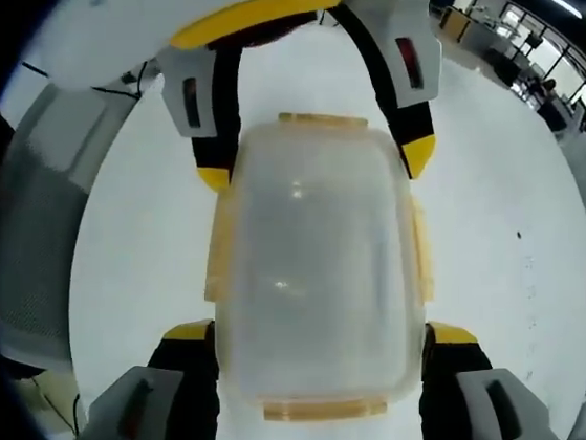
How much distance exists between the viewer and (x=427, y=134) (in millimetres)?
90

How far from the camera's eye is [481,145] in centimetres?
24.2

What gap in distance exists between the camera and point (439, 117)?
25.5 centimetres

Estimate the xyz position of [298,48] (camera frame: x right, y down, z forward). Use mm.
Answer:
(0, -314, 318)

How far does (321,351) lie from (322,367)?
0.012m

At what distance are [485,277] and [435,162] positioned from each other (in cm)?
14.8

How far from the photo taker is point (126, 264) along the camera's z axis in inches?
7.02

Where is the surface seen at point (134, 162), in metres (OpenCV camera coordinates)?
(-0.203, -0.073, 0.224)

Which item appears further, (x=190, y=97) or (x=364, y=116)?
(x=364, y=116)

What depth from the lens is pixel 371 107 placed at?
0.826ft

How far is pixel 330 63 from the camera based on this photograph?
0.296 metres

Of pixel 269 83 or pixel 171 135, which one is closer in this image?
pixel 171 135

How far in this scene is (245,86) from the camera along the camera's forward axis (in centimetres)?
26.7

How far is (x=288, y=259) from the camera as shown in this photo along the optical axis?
14.9 cm

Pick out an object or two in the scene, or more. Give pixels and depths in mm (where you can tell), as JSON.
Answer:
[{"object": "clear container", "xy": [318, 271]}, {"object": "white table", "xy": [485, 245], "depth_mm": 181}]

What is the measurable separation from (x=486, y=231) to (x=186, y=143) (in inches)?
14.60

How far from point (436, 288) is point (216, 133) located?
0.212 metres

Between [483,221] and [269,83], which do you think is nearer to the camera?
[483,221]
